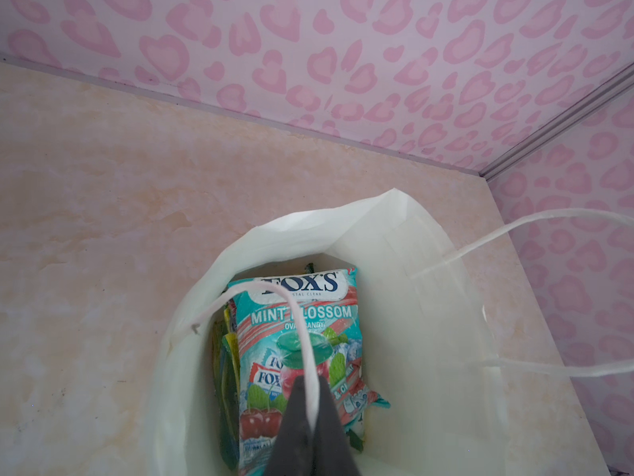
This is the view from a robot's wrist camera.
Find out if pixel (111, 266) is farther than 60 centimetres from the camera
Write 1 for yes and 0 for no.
0
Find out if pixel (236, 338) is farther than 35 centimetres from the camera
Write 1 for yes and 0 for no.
0
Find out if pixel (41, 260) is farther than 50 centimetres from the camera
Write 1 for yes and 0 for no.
0
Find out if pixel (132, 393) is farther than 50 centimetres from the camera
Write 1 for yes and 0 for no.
0
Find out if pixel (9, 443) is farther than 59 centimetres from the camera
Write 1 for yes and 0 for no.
0
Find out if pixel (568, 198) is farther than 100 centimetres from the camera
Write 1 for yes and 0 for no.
0
